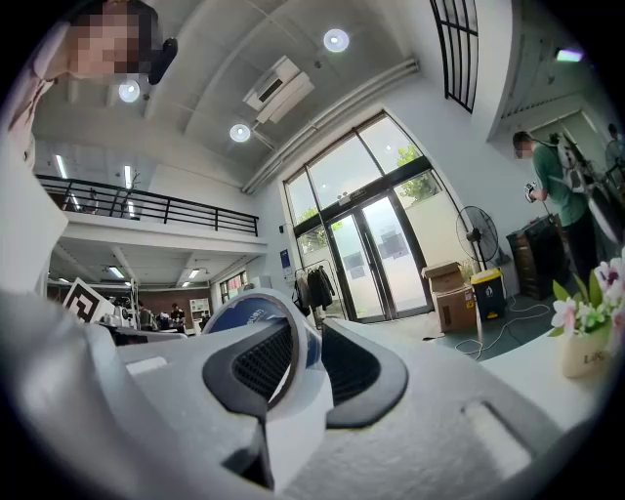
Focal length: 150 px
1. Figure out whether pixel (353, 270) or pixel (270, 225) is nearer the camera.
pixel (353, 270)
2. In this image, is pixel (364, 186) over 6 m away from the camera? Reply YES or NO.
NO
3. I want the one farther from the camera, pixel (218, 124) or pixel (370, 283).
pixel (218, 124)
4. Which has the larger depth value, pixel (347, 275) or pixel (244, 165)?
pixel (244, 165)
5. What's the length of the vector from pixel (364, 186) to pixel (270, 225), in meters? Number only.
2.74
